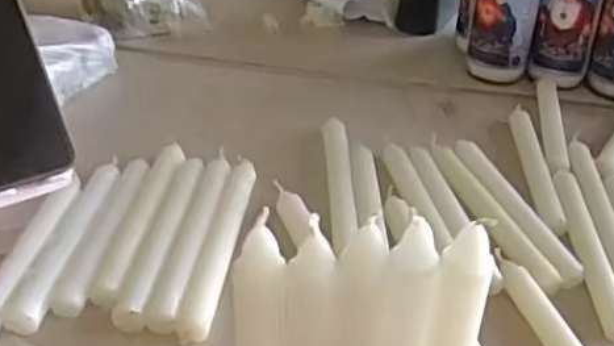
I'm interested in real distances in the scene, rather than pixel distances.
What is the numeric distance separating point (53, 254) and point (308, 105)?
329 mm

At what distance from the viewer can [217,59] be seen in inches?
37.16

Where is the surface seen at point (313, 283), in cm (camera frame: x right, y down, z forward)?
(0.3, 4.5, 31.3)

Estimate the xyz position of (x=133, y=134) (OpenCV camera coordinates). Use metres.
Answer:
(-0.167, -0.038, 0.752)

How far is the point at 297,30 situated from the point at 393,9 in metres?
0.145

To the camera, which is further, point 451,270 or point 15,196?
point 15,196

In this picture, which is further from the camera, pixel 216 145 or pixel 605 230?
pixel 216 145

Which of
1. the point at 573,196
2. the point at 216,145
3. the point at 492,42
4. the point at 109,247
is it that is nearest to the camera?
the point at 109,247

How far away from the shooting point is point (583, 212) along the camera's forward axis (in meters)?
0.647

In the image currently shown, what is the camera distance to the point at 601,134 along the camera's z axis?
0.775 metres

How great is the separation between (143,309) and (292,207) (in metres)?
0.167

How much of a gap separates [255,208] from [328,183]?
73 mm

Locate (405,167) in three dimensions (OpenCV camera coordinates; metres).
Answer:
(0.092, -0.005, 0.699)

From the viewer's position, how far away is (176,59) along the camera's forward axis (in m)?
0.937

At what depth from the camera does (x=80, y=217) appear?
62.5 centimetres

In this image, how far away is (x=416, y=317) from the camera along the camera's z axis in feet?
1.101

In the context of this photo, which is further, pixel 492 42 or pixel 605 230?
pixel 492 42

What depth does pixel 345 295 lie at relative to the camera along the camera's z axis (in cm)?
31.6

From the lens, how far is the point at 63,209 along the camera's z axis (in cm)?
63.2

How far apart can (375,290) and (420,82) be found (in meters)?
0.623

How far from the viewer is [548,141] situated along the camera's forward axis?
75.5 centimetres

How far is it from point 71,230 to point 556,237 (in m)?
0.390

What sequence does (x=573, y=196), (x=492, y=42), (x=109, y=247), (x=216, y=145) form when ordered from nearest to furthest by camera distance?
1. (x=109, y=247)
2. (x=573, y=196)
3. (x=216, y=145)
4. (x=492, y=42)
